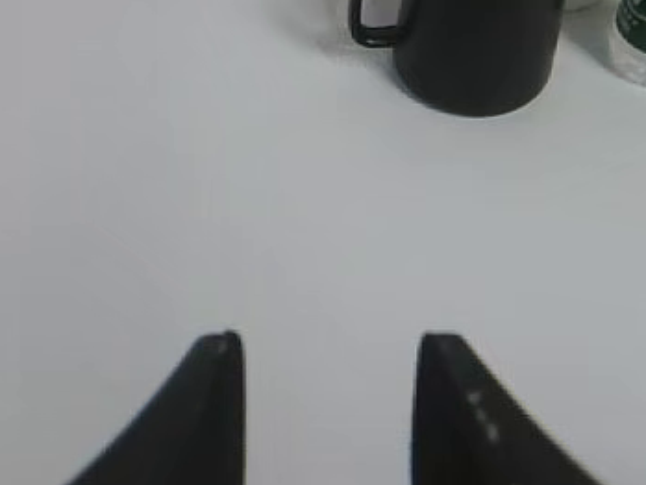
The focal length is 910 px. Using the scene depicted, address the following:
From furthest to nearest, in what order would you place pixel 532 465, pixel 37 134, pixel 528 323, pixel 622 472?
pixel 37 134 > pixel 528 323 > pixel 622 472 > pixel 532 465

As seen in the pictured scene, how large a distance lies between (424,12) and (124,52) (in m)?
0.176

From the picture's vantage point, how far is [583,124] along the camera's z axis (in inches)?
19.35

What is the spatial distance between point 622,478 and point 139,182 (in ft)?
0.839

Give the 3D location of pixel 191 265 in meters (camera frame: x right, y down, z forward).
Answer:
(-0.061, 0.011, 0.424)

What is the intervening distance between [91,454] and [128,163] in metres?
0.156

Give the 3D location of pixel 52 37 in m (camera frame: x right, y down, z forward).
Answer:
(-0.158, -0.119, 0.523)

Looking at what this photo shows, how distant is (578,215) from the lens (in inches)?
17.76

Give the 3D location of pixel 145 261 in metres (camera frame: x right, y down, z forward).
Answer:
(-0.083, 0.009, 0.424)

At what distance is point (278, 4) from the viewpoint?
551 millimetres

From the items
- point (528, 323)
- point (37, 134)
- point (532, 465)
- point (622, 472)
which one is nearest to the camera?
point (532, 465)

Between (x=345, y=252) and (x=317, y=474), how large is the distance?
0.357 ft

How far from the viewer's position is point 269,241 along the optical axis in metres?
0.435

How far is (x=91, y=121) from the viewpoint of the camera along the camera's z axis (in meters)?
0.480

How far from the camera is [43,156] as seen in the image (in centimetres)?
46.3

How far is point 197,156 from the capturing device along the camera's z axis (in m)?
0.467

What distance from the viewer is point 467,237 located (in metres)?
0.440

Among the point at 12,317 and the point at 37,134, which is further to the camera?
the point at 37,134

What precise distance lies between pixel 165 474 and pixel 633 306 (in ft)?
1.209

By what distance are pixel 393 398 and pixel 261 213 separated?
0.114m

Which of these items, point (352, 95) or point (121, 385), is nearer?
point (121, 385)

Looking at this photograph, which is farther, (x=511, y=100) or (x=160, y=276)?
(x=511, y=100)

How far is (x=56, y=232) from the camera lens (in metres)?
0.433
